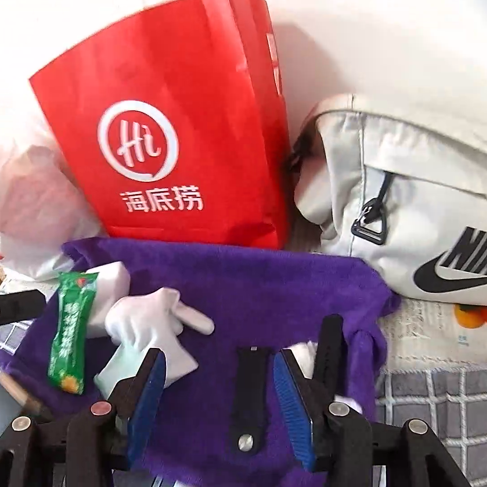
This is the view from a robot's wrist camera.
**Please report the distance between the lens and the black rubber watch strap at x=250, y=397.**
206 mm

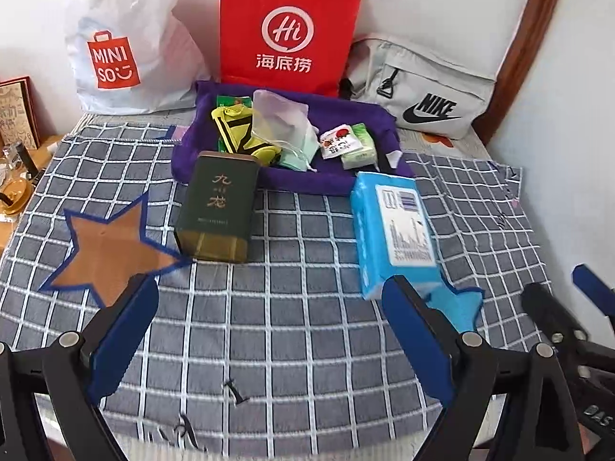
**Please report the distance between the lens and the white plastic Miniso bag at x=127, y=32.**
338 mm

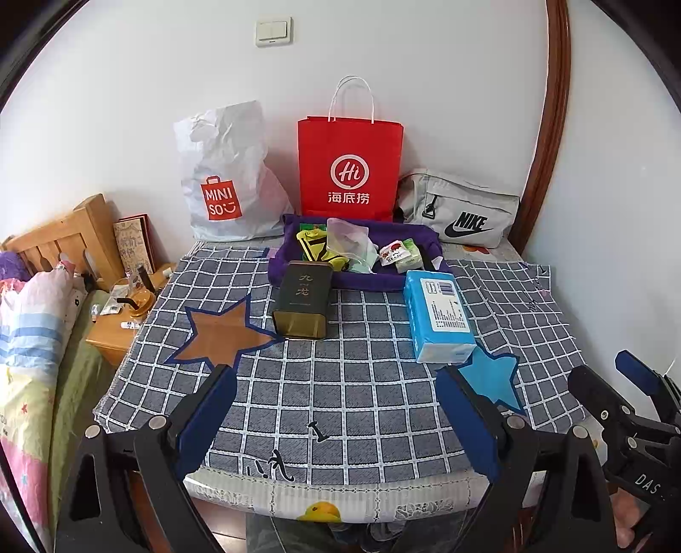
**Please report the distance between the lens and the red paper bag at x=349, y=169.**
535 mm

